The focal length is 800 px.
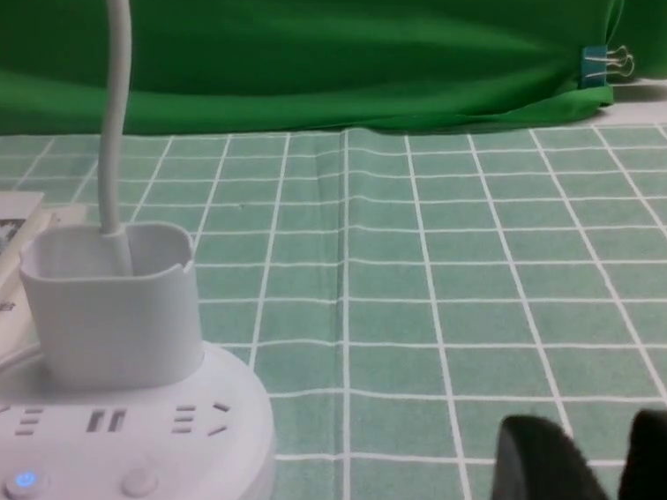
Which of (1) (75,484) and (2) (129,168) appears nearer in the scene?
(1) (75,484)

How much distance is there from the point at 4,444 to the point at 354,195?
0.304 meters

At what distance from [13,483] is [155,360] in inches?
2.89

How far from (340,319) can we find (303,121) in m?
0.265

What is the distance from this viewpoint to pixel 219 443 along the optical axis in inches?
12.36

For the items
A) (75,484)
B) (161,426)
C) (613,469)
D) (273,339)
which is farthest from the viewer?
(273,339)

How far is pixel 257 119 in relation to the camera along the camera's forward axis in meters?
0.655

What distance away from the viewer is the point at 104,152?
1.069ft

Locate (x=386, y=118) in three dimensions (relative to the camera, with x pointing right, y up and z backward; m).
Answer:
(0.043, 0.107, -0.653)

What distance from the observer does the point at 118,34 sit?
31.2cm

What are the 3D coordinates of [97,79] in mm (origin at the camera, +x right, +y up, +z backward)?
(-195, 141, -657)

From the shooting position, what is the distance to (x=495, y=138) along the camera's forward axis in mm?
636

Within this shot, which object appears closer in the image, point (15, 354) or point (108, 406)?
point (108, 406)

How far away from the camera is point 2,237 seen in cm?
43.7

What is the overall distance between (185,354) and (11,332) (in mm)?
130

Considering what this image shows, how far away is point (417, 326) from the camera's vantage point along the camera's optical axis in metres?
0.429

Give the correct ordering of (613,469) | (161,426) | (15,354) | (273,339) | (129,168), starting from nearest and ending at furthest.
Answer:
(161,426) < (613,469) < (15,354) < (273,339) < (129,168)

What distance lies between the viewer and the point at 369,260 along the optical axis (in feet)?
1.592

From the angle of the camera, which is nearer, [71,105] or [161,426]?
[161,426]

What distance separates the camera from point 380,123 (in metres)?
0.652

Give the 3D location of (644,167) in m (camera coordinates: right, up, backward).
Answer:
(0.222, 0.058, -0.586)

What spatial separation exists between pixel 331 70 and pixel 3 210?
29.9 centimetres

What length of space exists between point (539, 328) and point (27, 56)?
463 mm
